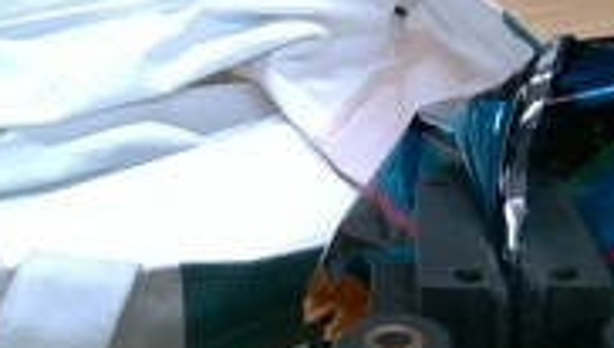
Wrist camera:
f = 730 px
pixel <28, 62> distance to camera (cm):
35.1
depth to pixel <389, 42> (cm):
37.5
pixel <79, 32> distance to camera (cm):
36.3
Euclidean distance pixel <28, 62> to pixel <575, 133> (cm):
30.0
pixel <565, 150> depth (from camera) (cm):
10.4
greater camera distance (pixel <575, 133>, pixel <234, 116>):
pixel <234, 116>
